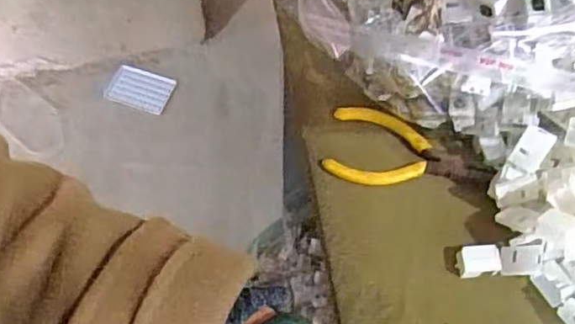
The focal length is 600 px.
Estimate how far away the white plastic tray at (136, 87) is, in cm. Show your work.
Edges: (109, 81), (170, 100)
True size across the line of sight ≈ 13.4 cm
Size in the image = √((170 − 109)² + (100 − 81)²) = 64 px
Distance = focal length × true size / size in the image = 600 × 13.4 / 64 = 125.6 cm
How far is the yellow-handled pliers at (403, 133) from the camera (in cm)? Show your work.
Edges: (319, 161), (490, 177)
True size across the line of sight ≈ 11.9 cm
Size in the image = √((490 − 319)² + (177 − 161)²) = 172 px
Distance = focal length × true size / size in the image = 600 × 11.9 / 172 = 41.5 cm
